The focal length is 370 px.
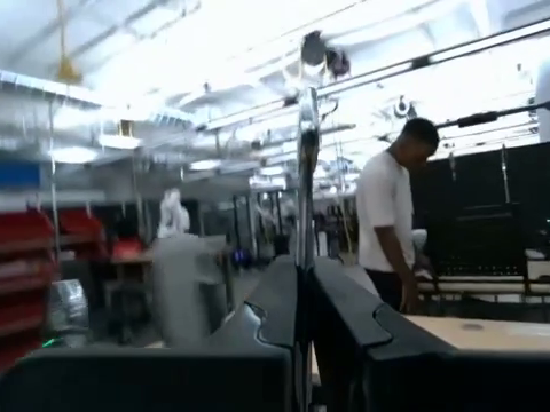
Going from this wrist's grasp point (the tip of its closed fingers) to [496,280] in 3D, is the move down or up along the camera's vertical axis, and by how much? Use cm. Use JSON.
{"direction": "down", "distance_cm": 37.4}

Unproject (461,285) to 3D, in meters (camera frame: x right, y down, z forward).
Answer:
(1.007, 0.432, 2.013)

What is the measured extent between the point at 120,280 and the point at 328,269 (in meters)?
4.101

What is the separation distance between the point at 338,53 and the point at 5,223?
3.703m

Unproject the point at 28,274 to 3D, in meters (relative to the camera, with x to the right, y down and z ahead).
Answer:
(-2.066, 0.570, 2.990)

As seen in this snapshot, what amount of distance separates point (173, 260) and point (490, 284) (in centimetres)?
217.1

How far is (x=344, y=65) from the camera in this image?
163.79 inches

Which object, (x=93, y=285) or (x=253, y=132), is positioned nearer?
(x=93, y=285)

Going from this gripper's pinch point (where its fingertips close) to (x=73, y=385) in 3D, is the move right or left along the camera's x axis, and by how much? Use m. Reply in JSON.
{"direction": "left", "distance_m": 0.026}

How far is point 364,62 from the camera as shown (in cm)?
415.0

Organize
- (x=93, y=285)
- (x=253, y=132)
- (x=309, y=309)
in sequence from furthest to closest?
(x=253, y=132) → (x=93, y=285) → (x=309, y=309)

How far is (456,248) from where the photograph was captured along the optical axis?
2.069 meters

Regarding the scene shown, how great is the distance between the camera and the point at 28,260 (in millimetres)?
3025

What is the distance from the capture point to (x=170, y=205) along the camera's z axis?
131.20 inches

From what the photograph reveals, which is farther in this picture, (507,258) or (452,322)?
(507,258)

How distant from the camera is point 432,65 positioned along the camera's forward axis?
300.5 cm

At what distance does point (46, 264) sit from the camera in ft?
10.234

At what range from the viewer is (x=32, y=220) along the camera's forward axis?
320.2 centimetres

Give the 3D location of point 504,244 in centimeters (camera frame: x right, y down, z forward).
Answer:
(119.3, 20.0, 193.6)

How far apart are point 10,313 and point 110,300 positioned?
3.084ft

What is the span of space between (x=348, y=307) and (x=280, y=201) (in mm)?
5466

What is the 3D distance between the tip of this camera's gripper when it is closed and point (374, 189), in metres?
1.840

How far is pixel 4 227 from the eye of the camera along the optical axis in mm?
2988

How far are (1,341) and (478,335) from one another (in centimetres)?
333.6

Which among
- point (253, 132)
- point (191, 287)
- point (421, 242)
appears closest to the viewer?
point (191, 287)

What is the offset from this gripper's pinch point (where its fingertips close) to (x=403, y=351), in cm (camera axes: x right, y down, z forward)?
(1.2, 0.4, -5.3)

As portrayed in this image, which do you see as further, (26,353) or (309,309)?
(26,353)
